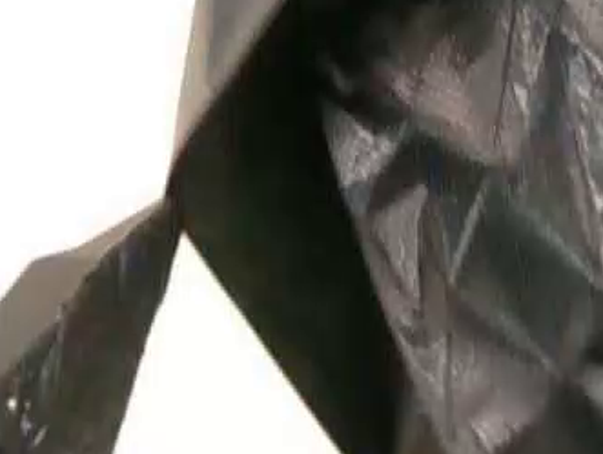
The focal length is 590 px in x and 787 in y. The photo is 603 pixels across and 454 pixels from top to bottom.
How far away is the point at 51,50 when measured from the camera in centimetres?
21.2

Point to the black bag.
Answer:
(589, 250)

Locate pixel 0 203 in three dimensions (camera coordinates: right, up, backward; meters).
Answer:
(-0.113, 0.007, -0.237)

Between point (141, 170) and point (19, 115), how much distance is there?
0.044m

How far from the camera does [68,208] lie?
0.236 metres

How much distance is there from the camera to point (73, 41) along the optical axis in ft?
0.689

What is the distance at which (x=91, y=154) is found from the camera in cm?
22.6

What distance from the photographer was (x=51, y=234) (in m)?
0.242

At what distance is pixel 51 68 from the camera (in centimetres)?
21.5

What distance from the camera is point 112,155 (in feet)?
0.743

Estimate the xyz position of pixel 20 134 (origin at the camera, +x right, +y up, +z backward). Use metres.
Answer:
(-0.101, 0.025, -0.225)

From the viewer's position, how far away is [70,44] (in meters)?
0.211
